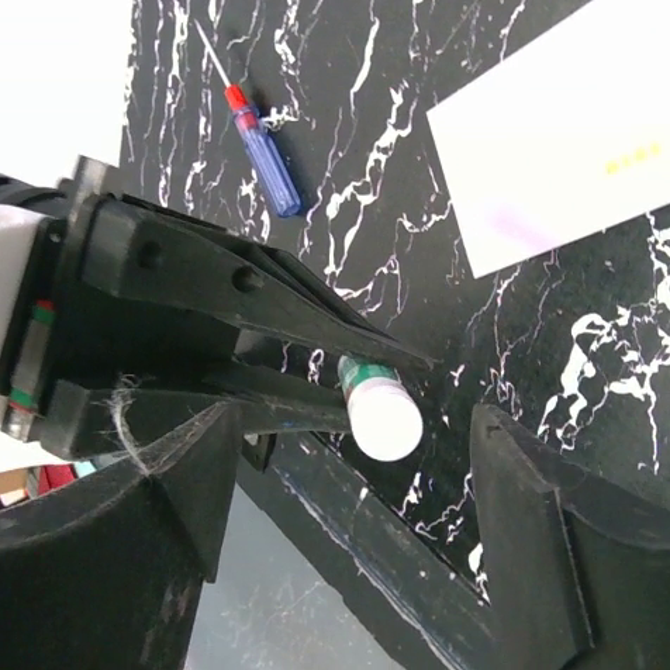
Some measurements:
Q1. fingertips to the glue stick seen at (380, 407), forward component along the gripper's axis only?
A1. 0.017 meters.

